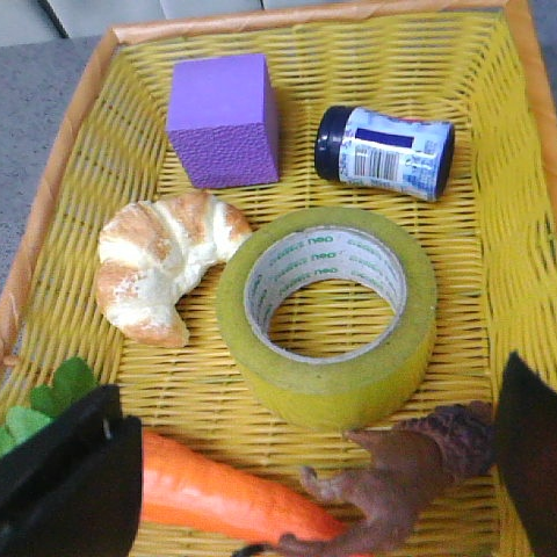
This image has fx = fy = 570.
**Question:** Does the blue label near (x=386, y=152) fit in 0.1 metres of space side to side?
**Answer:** yes

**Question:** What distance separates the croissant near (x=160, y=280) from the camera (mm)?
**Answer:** 324 millimetres

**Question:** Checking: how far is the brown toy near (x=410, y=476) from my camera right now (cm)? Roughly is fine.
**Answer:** 24 centimetres

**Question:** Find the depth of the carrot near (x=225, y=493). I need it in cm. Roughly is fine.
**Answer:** 26 centimetres

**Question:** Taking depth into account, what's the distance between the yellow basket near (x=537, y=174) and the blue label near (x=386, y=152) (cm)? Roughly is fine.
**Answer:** 8 centimetres

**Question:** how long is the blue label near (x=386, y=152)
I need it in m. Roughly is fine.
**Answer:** 0.06 metres

